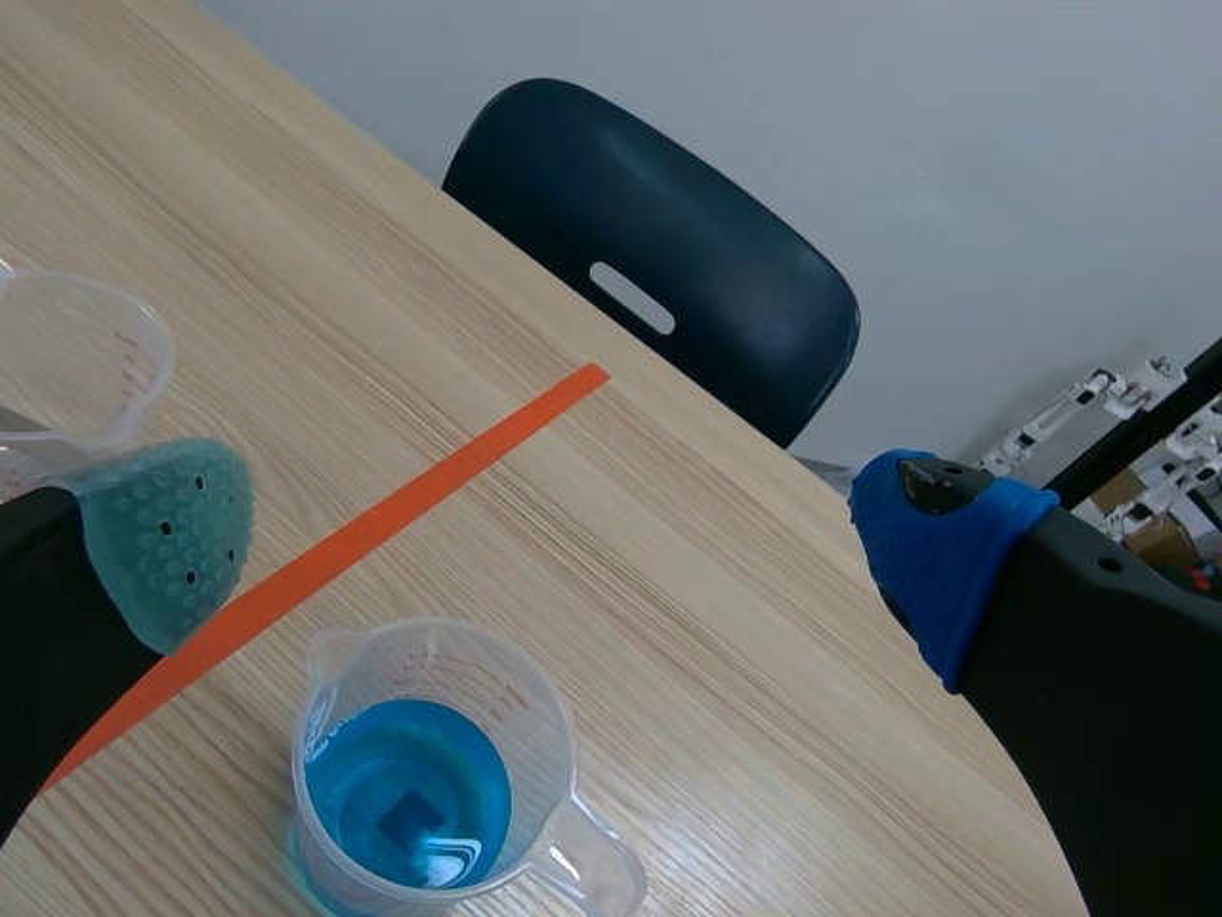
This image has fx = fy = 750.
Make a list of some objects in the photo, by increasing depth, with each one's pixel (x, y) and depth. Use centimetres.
1. clear plastic measuring cup: [554, 837]; 32.6 cm
2. orange tape strip: [239, 621]; 33.0 cm
3. clear plastic measuring cup: [84, 363]; 37.9 cm
4. dark blue chair: [571, 178]; 72.7 cm

